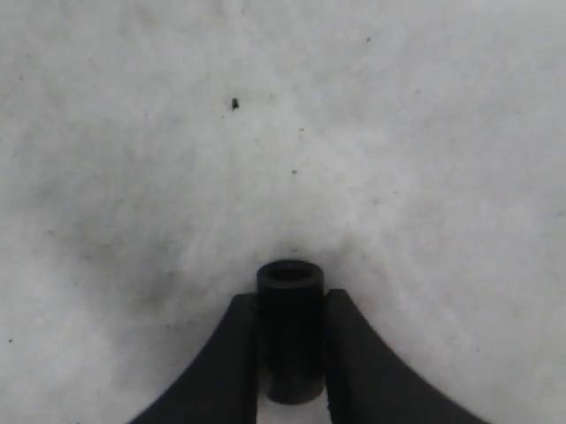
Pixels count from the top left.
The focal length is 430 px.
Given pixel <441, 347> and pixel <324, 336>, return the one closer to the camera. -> Pixel <324, 336>
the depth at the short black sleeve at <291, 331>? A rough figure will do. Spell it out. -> Four inches
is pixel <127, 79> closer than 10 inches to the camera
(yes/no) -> Yes
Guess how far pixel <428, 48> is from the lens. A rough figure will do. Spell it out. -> Five inches
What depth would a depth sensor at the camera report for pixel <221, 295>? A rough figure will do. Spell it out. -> Five inches
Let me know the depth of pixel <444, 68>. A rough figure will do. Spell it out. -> Five inches
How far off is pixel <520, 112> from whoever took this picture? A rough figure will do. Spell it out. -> Five inches
